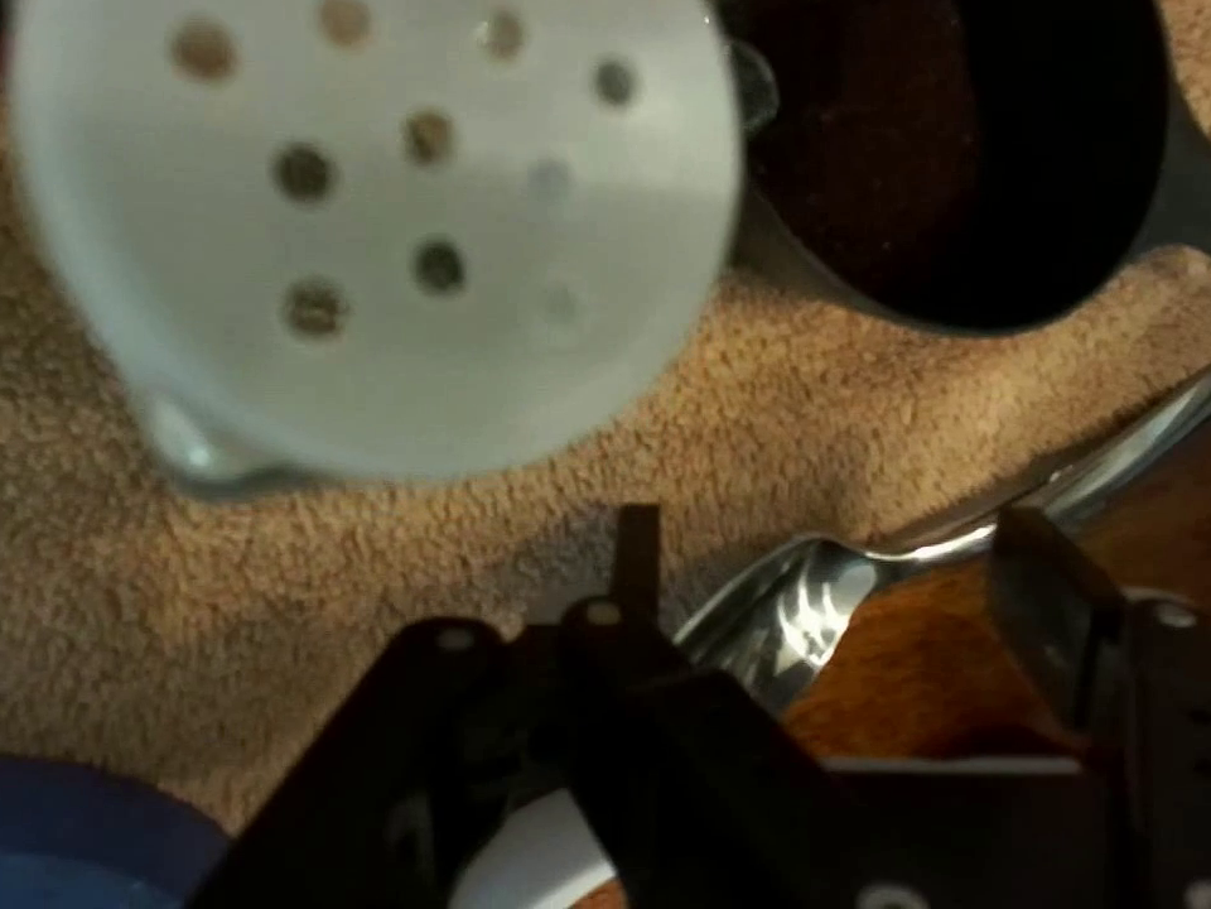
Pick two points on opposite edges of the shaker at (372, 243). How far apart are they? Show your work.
Physical size ≈ 3.9 cm
Edges: (37, 243), (729, 243)
Apparent size = 729 - 37 = 692 px
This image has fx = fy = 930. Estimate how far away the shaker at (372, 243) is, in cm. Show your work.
Distance = focal length · physical size / apparent size = 930 · 3.9 / 692 = 5.2 cm
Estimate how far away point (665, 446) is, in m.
0.172
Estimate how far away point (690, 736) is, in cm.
9.1
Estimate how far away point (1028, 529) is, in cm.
15.3
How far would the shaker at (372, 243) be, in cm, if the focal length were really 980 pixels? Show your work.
Distance = focal length · physical size / apparent size = 980 · 3.9 / 692 = 5.5 cm
